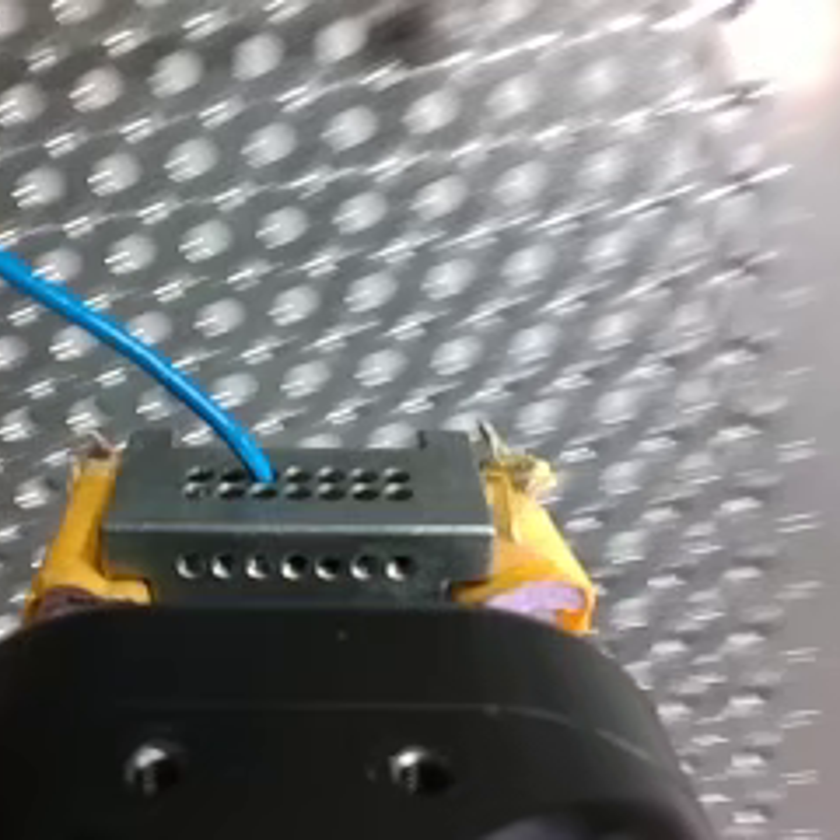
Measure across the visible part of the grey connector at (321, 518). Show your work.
Actual size ≈ 4.3 cm
Endpoints: (103, 518), (491, 518)
Size in pixels = 491 - 103 = 388 px
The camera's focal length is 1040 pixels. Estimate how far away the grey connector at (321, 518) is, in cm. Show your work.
Depth = focal length * actual size / size in pixels = 1040 * 4.3 / 388 = 11.5 cm
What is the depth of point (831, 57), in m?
0.243
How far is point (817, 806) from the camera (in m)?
0.306
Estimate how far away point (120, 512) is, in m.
0.118
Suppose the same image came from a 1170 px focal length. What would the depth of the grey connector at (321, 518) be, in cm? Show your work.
Depth = focal length * actual size / size in pixels = 1170 * 4.3 / 388 = 13.0 cm
